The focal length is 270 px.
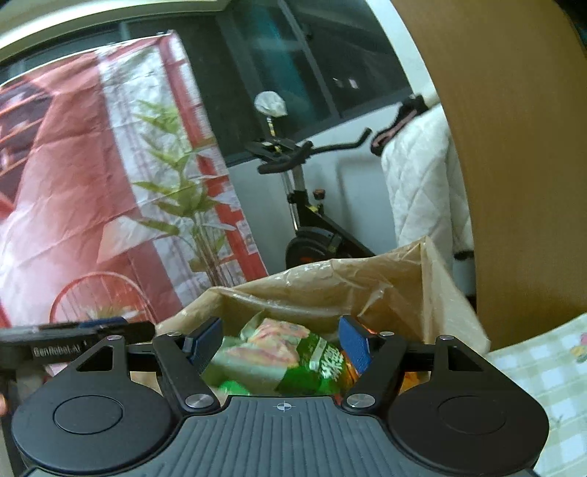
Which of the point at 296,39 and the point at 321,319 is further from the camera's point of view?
the point at 296,39

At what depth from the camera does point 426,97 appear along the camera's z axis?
0.572 metres

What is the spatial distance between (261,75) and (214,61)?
358 mm

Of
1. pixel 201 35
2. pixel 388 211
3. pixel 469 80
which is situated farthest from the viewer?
pixel 201 35

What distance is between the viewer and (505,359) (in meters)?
0.295

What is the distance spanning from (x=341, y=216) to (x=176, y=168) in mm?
901

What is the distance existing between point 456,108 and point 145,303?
1.047m

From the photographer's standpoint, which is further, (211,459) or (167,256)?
(167,256)

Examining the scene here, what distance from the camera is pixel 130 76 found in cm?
79.9

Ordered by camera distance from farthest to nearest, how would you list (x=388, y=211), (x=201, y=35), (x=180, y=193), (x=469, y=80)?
(x=201, y=35), (x=388, y=211), (x=180, y=193), (x=469, y=80)

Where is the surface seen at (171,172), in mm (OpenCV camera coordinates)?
(-424, -316, 938)

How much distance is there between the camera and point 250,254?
3.744 ft

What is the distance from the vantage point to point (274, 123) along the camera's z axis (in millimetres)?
1621

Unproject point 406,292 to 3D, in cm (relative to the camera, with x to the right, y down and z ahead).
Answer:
(13.4, 4.0, 27.6)

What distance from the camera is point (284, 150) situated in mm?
1256

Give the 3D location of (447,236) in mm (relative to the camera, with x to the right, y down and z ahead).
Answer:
(406, -47, 590)

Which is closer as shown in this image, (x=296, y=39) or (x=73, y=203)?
(x=73, y=203)

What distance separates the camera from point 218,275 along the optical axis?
3.471 ft

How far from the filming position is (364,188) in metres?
1.285

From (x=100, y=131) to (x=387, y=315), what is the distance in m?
1.057

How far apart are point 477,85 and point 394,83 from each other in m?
0.918

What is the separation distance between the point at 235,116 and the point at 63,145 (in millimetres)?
1157

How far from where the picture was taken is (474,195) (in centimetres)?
38.9
